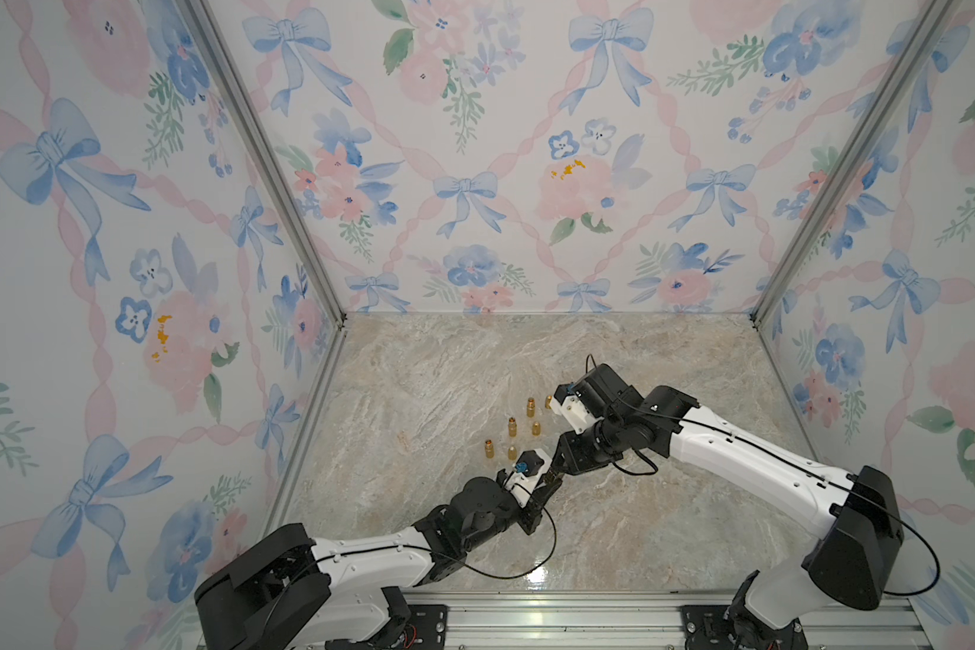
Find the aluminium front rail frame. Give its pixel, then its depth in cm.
(669, 643), 74.3 cm
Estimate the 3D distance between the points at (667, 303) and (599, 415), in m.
0.722
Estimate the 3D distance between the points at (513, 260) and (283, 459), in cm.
72.5
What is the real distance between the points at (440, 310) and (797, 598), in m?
1.008
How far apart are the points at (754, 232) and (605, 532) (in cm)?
78.5
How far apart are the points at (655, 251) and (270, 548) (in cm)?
100.6
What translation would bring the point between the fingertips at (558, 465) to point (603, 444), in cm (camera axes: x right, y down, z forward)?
5.7, -6.1, -12.1
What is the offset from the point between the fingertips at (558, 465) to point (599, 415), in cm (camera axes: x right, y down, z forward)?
4.8, -10.6, -14.2
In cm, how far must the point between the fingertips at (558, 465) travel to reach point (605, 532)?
20.2
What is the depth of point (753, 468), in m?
0.484
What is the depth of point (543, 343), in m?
1.178
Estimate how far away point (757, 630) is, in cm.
65.3
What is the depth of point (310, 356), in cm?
114.7
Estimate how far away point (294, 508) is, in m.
0.892
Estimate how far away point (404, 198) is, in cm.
100.0
